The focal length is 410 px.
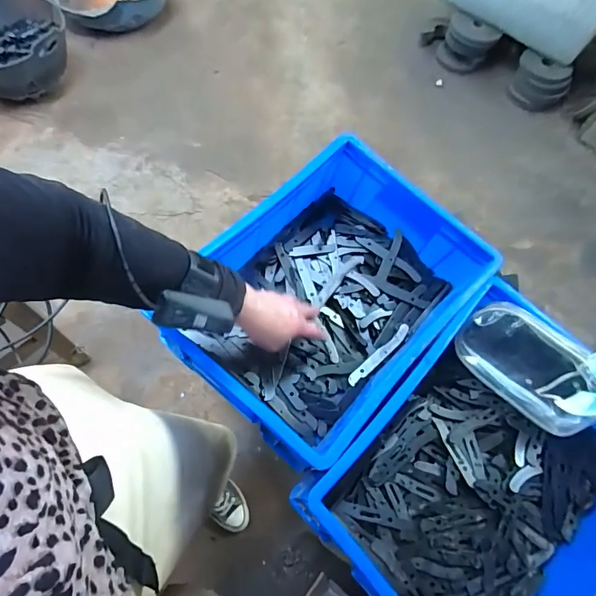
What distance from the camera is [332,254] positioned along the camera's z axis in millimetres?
673

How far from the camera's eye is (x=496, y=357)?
1.949 feet

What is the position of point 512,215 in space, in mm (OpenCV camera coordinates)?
(801, -303, 1640)

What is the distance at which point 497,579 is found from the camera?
49.5cm

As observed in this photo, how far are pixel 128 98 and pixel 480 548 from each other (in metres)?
1.849

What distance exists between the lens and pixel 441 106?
183.4 centimetres

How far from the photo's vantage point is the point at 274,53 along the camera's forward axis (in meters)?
1.878

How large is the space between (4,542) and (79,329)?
1253 mm

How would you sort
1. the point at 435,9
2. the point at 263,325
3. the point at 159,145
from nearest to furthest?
the point at 263,325
the point at 159,145
the point at 435,9

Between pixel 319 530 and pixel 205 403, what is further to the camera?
pixel 205 403

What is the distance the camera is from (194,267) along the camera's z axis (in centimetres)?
39.5

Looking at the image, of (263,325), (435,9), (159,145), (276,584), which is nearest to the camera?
(263,325)

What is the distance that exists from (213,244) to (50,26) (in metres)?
1.496

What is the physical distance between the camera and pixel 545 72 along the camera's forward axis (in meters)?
1.780

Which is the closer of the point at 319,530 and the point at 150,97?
the point at 319,530

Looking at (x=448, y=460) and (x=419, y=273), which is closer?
(x=448, y=460)

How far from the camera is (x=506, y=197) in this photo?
1.681 meters

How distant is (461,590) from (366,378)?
279 mm

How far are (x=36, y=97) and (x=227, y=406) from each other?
136.3 cm

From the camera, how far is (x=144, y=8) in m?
1.692

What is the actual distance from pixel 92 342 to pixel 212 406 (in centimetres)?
44.9

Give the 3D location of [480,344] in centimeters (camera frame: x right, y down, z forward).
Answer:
(25.7, 6.8, 60.2)

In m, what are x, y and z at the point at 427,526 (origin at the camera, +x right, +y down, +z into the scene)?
(0.160, 0.286, 0.508)
